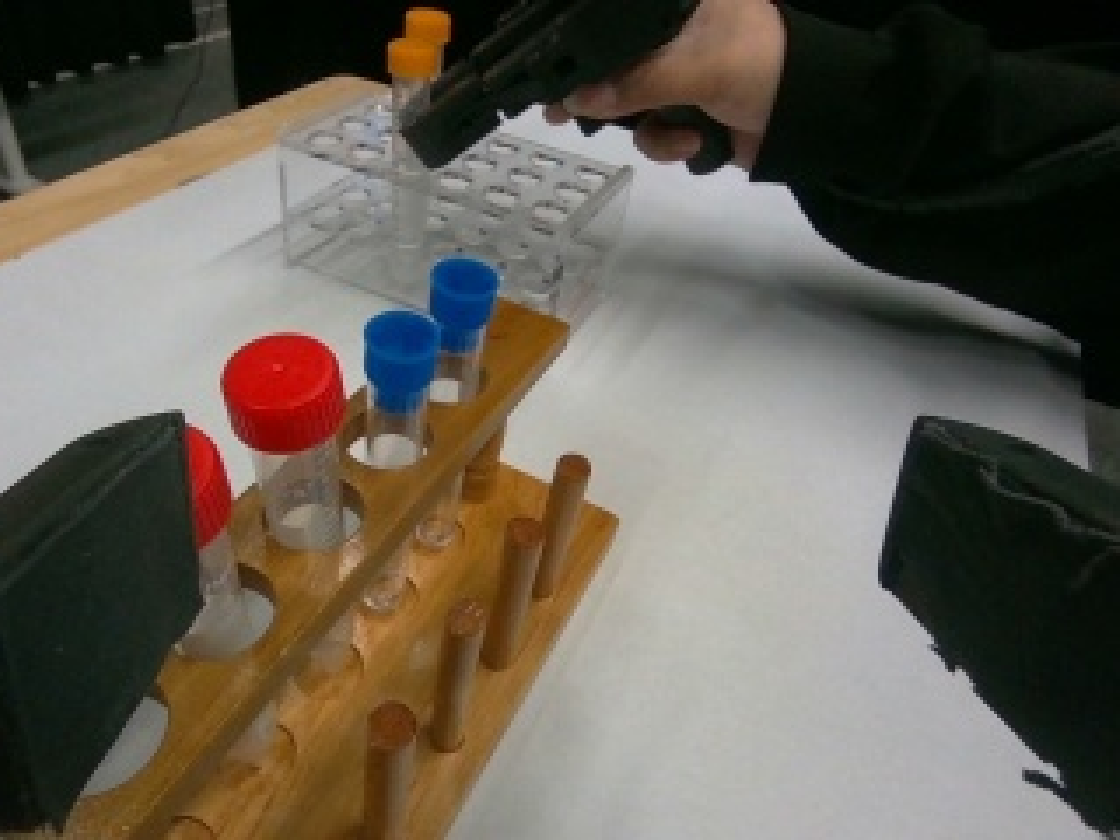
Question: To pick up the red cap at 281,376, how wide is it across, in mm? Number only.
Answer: 19

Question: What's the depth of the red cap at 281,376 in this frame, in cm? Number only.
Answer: 13.2

